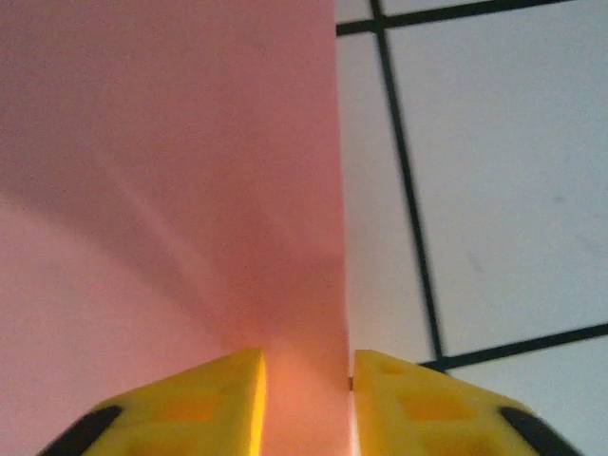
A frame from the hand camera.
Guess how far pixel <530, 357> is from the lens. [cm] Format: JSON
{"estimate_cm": 11.0}
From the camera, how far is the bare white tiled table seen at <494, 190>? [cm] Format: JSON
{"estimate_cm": 10.9}
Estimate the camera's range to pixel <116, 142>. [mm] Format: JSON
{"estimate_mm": 103}
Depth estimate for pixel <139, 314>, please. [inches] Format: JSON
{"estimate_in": 4.1}
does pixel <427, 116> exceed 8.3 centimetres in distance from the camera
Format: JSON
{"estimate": true}
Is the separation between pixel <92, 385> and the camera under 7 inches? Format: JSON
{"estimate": true}
